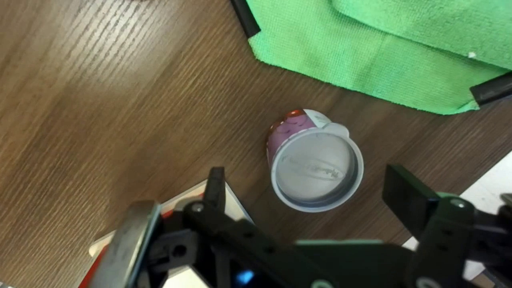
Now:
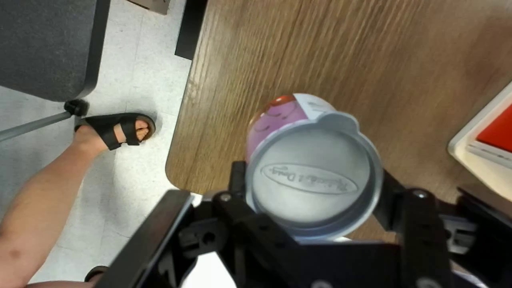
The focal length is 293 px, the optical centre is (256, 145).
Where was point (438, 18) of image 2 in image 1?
[94, 147]
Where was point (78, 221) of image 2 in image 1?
out of view
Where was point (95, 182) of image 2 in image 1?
out of view
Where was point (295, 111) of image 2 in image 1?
moved
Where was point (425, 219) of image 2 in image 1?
on the gripper
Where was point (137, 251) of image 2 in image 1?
on the gripper
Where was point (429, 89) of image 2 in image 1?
[87, 193]
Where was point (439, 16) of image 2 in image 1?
[95, 145]
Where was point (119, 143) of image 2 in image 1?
out of view
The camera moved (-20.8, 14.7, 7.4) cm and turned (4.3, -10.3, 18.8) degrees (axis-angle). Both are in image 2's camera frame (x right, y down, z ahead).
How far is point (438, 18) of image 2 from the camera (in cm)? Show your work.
In image 1: (94, 147)
Lens distortion: small
Without the rotation = (94, 147) rotated by (-4.3, 10.3, -18.8) degrees = (167, 208)
Shift in x = 167 - 438 = -271 px
Pixels from centre = 167 - 256 = -89 px
Depth = (focal length * move right - pixels from centre * move ahead) / shift = (293 * (-20.8) - (-89) * 7.4) / (-271) = (-6094.4 - (-658.6)) / (-271) = -5435.8 / (-271) = 20.1 cm
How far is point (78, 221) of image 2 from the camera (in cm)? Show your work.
In image 1: out of view, so can't triangulate
Estimated depth ~ 95.8 cm
